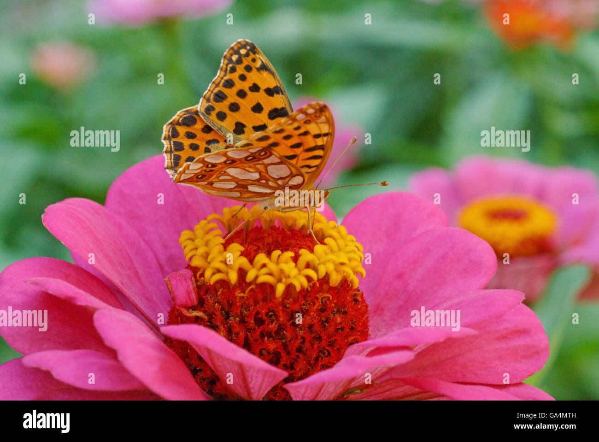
Operator: Could you tell me the width of the red flower center near (271, 308)?
Robot: ~1.3 inches
Operator: Actual length of the yellow ring of florets near (278, 263), please.
Robot: ~1.1 inches
